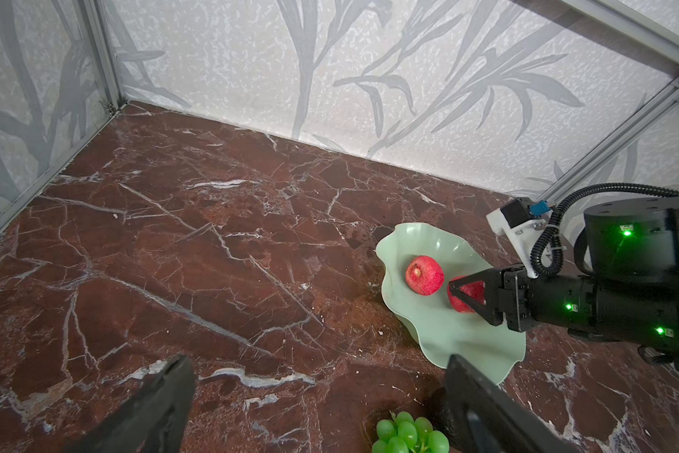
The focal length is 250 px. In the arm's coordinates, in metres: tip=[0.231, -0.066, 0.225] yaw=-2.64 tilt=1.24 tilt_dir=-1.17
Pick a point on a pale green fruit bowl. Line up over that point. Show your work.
Pale green fruit bowl: at (447, 332)
Going straight down, the gripper lands at: (251, 441)
Error right in the image ≈ 0.271 m
Error up in the image ≈ 0.125 m
Image right, in the arm's axes = (cos(yaw), sin(yaw)) = (cos(-2.64), sin(-2.64)) = (-0.877, -0.481)
Image up, in the arm's axes = (-sin(yaw), cos(yaw)) = (0.481, -0.877)
Move = error right · image right + error up · image up = 0.271 · (-0.877, -0.481) + 0.125 · (0.481, -0.877) = (-0.178, -0.240) m
Goal = tip + move = (0.231, -0.066) + (-0.178, -0.240) = (0.053, -0.306) m
Distance to move = √((-0.178)² + (-0.240)²) = 0.299 m
Lined up before the move (within 0.02 m)? 0.299 ≥ 0.02, so no
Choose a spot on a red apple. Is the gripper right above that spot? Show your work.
Red apple: at (424, 274)
Going straight down, the gripper lands at: (251, 441)
Error right in the image ≈ 0.223 m
Error up in the image ≈ 0.187 m
Image right, in the arm's axes = (cos(yaw), sin(yaw)) = (cos(-2.64), sin(-2.64)) = (-0.877, -0.481)
Image up, in the arm's axes = (-sin(yaw), cos(yaw)) = (0.481, -0.877)
Move = error right · image right + error up · image up = 0.223 · (-0.877, -0.481) + 0.187 · (0.481, -0.877) = (-0.106, -0.271) m
Goal = tip + move = (0.231, -0.066) + (-0.106, -0.271) = (0.125, -0.337) m
Distance to move = √((-0.106)² + (-0.271)²) = 0.291 m
Lined up (within 0.02 m)? 0.291 ≥ 0.02, so no
